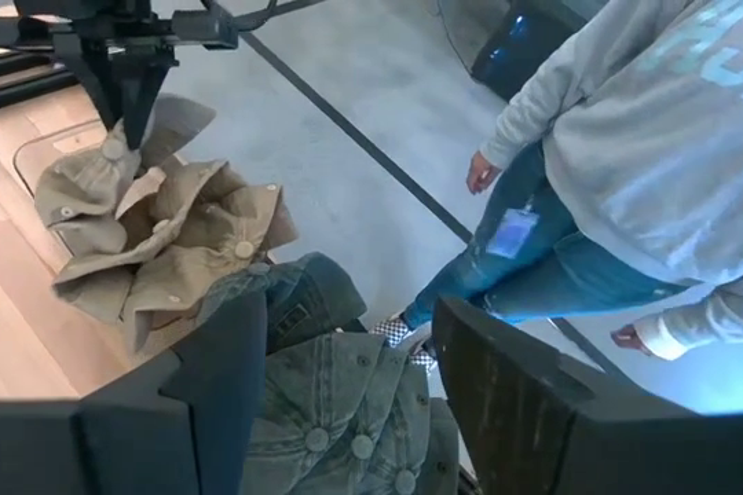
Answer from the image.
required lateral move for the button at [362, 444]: right
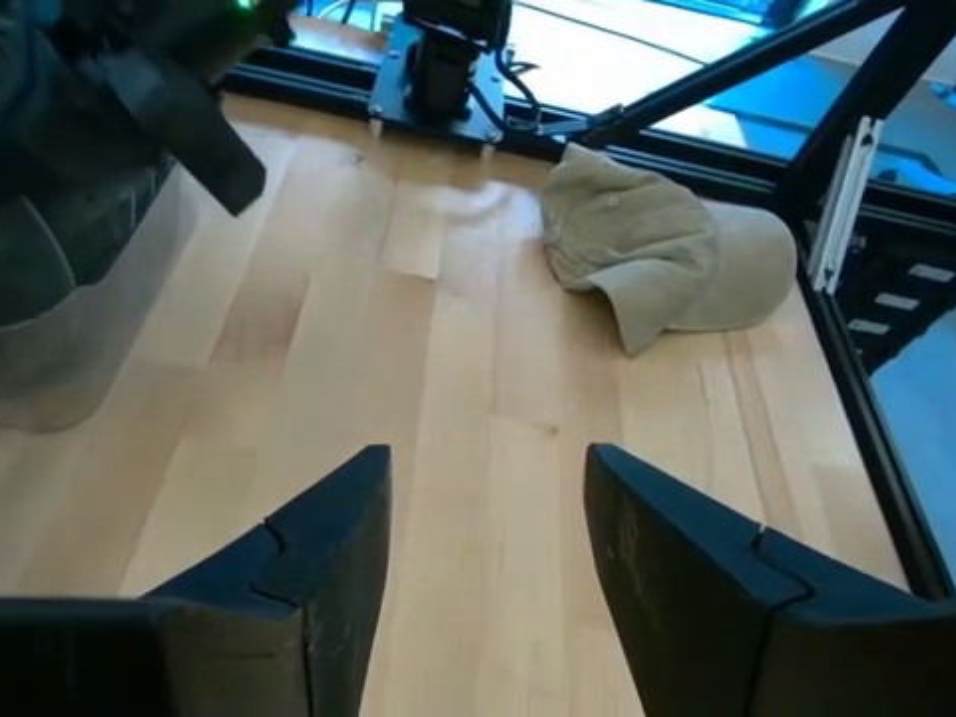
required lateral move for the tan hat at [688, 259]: right
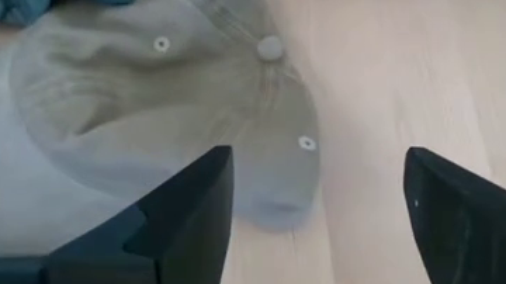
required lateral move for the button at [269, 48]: left
